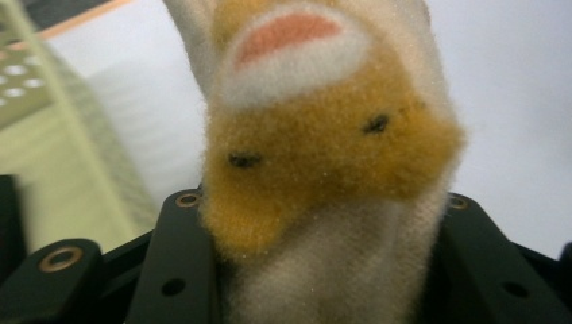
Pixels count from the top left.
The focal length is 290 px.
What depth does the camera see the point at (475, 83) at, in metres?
0.248
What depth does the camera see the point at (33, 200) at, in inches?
8.4
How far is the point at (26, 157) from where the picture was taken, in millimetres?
225
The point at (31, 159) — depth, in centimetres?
22.4
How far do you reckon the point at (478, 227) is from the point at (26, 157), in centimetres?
29.2
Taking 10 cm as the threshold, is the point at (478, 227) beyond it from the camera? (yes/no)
No.
